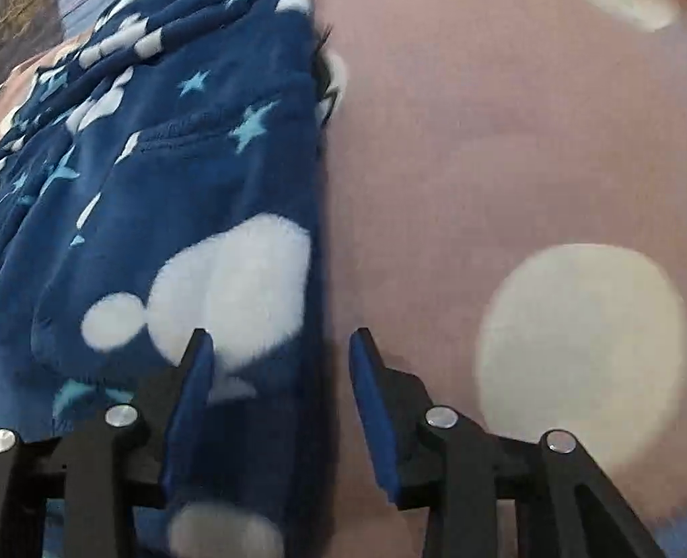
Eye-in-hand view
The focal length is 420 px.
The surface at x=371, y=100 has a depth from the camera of 0.182 metres.
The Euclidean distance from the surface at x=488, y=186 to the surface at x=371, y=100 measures 0.075 metres.
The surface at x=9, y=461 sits 0.052 metres from the camera.
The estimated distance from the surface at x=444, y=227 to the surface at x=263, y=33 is 0.181 metres.
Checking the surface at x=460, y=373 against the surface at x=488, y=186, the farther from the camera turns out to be the surface at x=488, y=186.
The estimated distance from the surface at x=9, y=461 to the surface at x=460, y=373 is 0.112 metres.
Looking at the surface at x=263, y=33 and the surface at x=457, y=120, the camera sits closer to the surface at x=457, y=120.
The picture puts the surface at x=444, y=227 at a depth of 0.140 metres.
